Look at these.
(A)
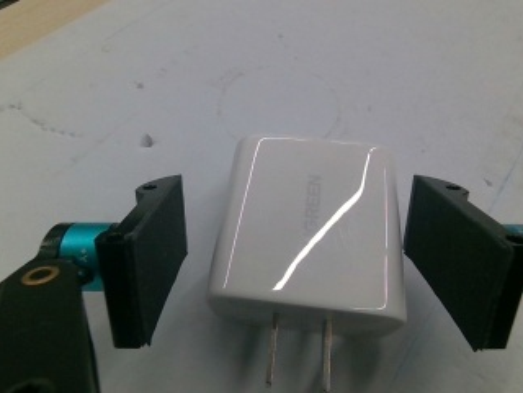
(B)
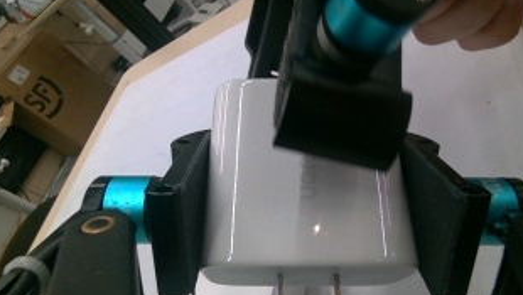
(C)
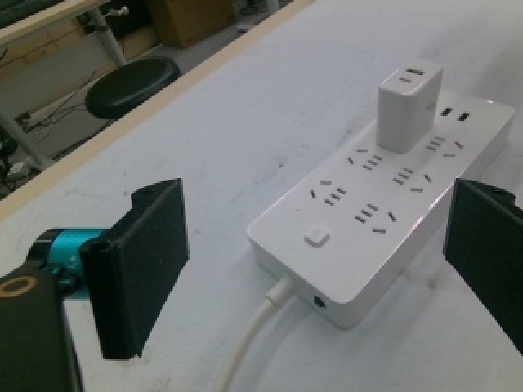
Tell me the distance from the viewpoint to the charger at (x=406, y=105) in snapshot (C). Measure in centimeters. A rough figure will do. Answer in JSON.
{"estimate_cm": 23}
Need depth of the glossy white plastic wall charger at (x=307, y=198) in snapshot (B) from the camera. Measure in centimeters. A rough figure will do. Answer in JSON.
{"estimate_cm": 8}
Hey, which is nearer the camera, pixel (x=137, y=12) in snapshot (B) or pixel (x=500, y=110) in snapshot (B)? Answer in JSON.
{"estimate": "pixel (x=500, y=110) in snapshot (B)"}
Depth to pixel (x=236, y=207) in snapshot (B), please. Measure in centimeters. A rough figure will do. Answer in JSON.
{"estimate_cm": 8}
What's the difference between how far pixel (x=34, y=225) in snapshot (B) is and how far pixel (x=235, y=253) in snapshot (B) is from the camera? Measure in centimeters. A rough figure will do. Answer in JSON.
{"estimate_cm": 103}
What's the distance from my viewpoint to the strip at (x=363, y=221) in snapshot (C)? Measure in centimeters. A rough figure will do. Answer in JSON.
{"estimate_cm": 22}
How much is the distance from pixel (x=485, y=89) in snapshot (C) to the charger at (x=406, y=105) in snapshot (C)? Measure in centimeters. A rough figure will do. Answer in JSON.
{"estimate_cm": 17}
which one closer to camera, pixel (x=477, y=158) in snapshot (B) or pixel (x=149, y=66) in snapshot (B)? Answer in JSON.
{"estimate": "pixel (x=477, y=158) in snapshot (B)"}
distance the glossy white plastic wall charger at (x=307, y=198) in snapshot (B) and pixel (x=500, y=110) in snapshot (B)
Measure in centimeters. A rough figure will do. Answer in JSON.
{"estimate_cm": 17}
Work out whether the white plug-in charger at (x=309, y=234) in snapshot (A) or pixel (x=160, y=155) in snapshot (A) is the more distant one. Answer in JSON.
{"estimate": "pixel (x=160, y=155) in snapshot (A)"}
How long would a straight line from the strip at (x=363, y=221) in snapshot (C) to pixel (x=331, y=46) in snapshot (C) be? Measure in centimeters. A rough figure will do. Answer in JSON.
{"estimate_cm": 34}
